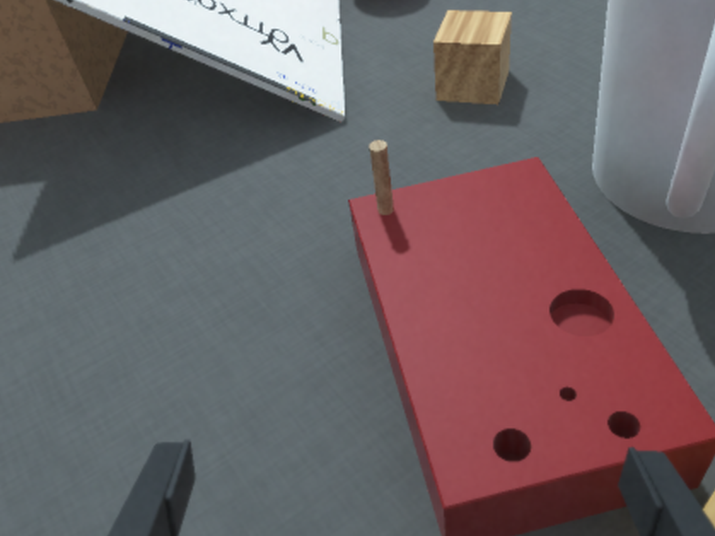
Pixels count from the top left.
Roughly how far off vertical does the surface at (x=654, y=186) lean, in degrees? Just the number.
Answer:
3
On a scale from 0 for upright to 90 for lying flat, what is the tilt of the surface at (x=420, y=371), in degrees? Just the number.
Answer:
90
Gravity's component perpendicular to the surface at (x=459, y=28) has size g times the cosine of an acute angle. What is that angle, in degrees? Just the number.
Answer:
0
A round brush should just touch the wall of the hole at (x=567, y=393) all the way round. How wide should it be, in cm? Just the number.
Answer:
0.4
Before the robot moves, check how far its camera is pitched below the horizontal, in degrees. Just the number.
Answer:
45
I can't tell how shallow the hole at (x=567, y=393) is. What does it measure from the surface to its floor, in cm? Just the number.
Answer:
0.5
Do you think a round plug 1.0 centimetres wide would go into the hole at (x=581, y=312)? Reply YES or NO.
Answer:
YES.
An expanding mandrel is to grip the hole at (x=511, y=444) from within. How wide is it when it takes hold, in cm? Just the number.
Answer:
0.9
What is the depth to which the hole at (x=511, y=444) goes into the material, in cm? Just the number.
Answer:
1.2
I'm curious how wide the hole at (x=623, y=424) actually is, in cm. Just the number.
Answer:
0.7
